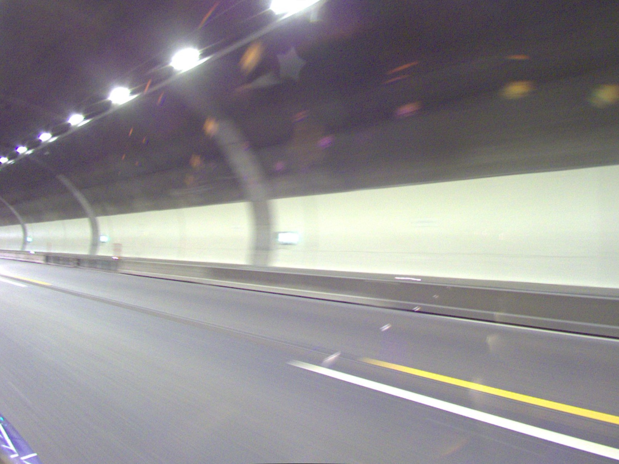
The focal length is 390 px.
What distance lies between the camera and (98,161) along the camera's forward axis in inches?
943

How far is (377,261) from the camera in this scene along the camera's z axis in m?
13.9

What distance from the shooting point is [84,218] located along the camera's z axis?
31.7 m

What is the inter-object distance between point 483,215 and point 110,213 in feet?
85.4

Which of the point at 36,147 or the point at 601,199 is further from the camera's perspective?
the point at 36,147

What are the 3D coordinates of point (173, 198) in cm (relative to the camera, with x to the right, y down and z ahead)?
(-791, -193, 2239)

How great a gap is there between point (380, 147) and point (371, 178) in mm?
1165

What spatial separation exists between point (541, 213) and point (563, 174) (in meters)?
1.14

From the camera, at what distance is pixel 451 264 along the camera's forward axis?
1215 centimetres

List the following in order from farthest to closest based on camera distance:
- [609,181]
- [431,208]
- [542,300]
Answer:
[431,208] → [609,181] → [542,300]

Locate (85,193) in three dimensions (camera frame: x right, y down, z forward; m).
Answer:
(-16.98, -2.87, 28.93)

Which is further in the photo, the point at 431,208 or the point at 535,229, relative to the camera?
the point at 431,208

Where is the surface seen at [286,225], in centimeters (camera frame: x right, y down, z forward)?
(-104, -30, 1705)

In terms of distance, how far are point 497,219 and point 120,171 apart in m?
21.4

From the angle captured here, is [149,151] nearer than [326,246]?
No

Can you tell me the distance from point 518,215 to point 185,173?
1557 cm

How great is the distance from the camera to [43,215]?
124ft

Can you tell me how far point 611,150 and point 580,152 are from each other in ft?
2.03

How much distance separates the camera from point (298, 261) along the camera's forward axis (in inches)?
643

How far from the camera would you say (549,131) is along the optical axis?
10020 millimetres

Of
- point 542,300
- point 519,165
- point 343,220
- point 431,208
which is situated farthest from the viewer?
point 343,220

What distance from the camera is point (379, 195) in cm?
1383

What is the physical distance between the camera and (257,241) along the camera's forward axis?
1819 cm
